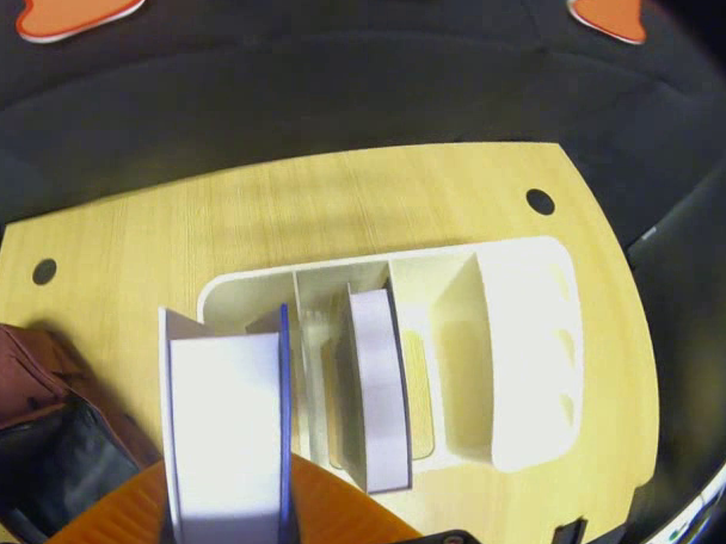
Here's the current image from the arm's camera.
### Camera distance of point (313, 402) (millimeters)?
421

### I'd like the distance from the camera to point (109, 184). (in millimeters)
486

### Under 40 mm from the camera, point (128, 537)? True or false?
False.

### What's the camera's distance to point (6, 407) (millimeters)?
285

